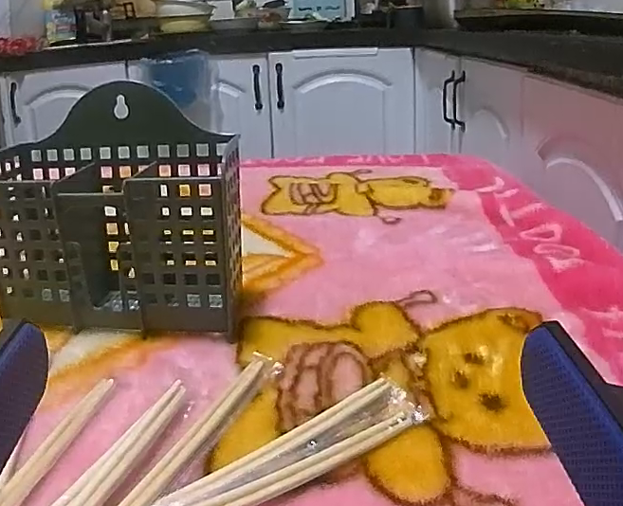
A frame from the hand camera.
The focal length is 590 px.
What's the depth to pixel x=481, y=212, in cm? 57.6 cm
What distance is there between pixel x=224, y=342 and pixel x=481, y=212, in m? 0.321 m
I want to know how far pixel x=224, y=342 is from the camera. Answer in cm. 37.1 cm
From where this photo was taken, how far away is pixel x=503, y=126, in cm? 90.7 cm
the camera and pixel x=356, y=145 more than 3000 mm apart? no
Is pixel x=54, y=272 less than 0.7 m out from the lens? yes
